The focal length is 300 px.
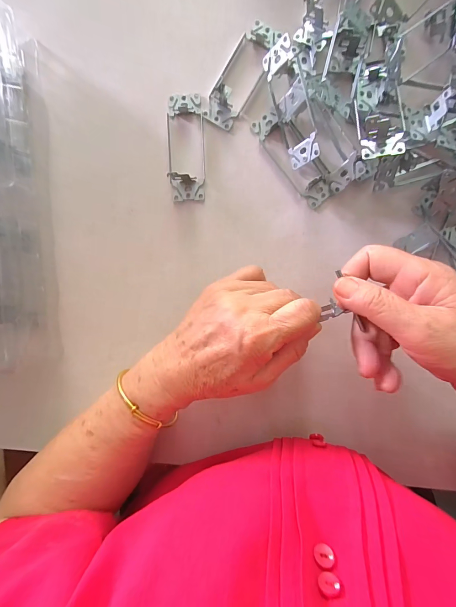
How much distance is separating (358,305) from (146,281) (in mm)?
208

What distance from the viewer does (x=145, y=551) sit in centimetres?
18.3

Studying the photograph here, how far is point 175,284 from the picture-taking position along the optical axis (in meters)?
0.312

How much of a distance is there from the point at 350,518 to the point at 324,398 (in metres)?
0.119

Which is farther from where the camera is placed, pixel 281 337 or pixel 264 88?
pixel 264 88

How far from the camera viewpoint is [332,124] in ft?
0.893

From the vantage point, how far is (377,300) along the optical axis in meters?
0.201

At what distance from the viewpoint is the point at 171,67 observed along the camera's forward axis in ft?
0.992

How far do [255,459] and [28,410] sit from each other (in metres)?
0.315

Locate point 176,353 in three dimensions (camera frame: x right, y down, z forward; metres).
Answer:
(-0.042, 0.041, 0.239)

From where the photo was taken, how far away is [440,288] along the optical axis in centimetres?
19.5

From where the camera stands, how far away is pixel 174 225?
0.311m

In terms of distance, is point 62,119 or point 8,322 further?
point 62,119

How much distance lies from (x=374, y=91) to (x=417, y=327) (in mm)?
227

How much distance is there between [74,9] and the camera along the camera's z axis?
0.314 m

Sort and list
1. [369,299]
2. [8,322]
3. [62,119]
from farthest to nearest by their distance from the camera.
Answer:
[62,119] → [8,322] → [369,299]

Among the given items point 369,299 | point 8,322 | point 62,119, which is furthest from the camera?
point 62,119

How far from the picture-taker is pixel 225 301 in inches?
8.90

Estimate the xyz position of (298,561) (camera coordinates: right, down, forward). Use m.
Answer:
(0.041, 0.151, 0.173)

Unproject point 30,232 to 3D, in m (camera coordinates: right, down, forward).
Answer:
(-0.202, -0.073, 0.302)

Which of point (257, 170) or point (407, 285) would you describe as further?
point (257, 170)

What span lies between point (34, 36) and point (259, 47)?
23.4 centimetres

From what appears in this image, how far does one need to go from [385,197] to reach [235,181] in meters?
0.148
